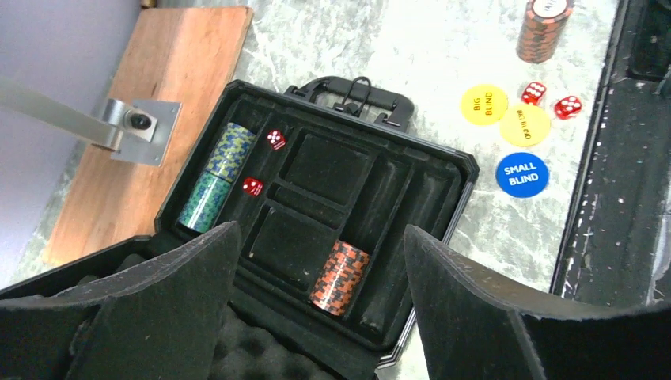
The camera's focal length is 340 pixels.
Is the yellow BIG BLIND button located at 485,98 positioned to the left or right of the gripper in this frame?
right
The black case located at 359,181 vs. the red die located at 569,106 — which is nearer the gripper?
the black case
Give the lateral move that would center the gripper on the case handle. Measure in cm.
3.1 centimeters to the right
how far forward along the gripper's pointing direction is the yellow BIG BLIND button located at 485,98 relative to the finger tips
Measure in cm.
24.4 centimeters
